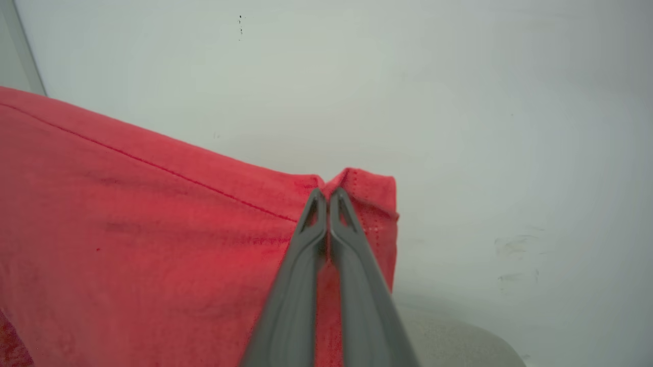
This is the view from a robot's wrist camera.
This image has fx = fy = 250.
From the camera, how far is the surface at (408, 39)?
444 mm.

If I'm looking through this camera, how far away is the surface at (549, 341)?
600 mm.

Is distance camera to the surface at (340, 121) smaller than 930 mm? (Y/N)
Y.

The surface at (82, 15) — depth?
606 mm.

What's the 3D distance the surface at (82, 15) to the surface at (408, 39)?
809 mm.

